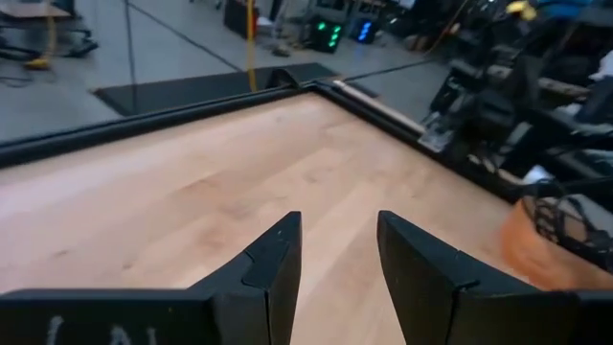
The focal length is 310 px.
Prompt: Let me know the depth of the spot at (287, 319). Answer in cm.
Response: 8.0 centimeters.

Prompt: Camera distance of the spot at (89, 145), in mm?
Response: 360 millimeters.

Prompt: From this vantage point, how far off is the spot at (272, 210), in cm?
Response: 37.9 centimeters.

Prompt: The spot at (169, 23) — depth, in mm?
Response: 3468 millimeters.

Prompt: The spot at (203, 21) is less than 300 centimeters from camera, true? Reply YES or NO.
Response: NO.

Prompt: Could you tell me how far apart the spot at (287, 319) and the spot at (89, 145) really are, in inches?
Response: 15.1 inches.

